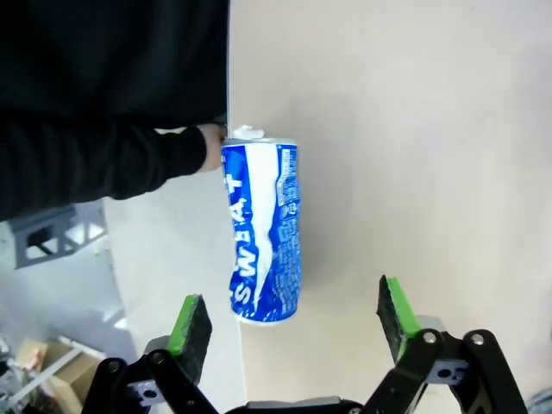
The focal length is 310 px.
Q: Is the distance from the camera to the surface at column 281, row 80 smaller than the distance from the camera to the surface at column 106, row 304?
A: Yes
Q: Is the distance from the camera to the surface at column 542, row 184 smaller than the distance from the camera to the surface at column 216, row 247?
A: Yes
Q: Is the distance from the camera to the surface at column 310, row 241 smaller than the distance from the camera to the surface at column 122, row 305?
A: Yes
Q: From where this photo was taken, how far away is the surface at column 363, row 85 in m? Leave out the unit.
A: 0.20
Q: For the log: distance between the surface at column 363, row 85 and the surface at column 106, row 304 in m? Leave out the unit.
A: 1.78
